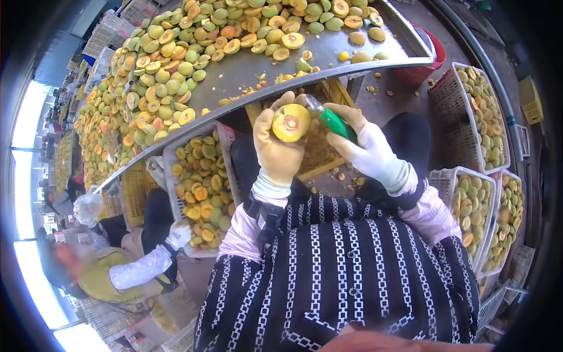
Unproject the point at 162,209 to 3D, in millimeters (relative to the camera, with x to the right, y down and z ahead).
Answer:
(-526, 149, 673)

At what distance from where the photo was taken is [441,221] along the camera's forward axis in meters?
0.207

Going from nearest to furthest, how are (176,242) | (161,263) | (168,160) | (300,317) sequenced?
1. (300,317)
2. (161,263)
3. (176,242)
4. (168,160)

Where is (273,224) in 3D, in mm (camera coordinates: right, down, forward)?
(-9, 72, 263)

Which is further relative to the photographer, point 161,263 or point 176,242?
point 176,242

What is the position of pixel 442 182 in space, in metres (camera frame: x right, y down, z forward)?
(0.660, 0.023, 0.499)

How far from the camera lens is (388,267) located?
0.180 metres

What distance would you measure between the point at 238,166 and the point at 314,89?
61.0 centimetres

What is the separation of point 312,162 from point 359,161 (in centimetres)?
57.1

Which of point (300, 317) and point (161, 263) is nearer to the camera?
point (300, 317)

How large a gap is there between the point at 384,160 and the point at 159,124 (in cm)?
68.1

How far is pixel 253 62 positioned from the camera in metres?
0.490

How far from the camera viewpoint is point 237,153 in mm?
470

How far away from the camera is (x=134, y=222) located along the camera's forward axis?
94.0 centimetres

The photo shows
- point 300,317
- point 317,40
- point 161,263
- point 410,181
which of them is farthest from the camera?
point 161,263

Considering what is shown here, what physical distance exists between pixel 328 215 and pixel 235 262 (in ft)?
0.683

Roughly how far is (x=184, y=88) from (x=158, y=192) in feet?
1.544

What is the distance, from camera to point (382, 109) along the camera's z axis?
0.764 m

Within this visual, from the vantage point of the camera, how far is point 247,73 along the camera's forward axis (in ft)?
1.597

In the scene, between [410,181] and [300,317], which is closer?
[300,317]

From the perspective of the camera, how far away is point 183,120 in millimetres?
506

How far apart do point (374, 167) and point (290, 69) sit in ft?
1.286

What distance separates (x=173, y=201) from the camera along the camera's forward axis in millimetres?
728
